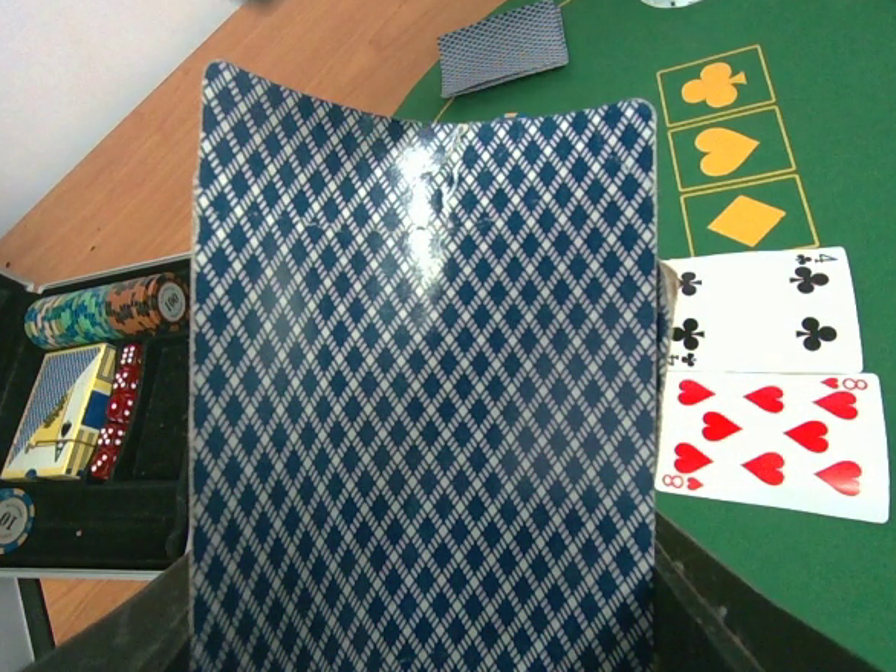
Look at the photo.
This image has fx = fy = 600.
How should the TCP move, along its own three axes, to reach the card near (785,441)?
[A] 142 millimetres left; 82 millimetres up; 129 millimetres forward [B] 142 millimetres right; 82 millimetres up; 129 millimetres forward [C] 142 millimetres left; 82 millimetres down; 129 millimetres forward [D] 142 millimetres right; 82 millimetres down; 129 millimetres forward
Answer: [D] 142 millimetres right; 82 millimetres down; 129 millimetres forward
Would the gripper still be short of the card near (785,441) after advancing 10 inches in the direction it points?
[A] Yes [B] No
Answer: [B] No
